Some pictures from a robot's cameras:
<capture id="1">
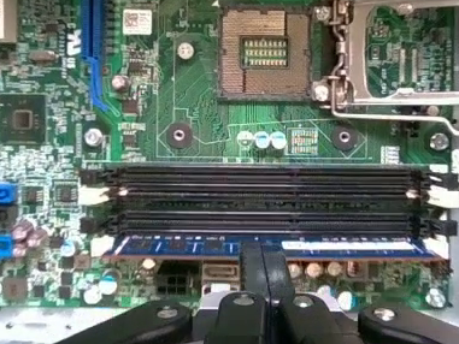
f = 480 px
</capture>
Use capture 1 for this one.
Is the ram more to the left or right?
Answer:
Right
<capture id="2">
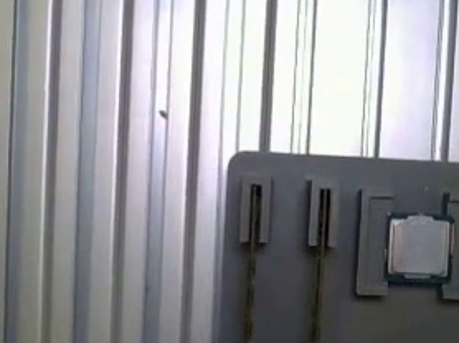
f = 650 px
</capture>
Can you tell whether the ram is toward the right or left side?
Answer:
Right
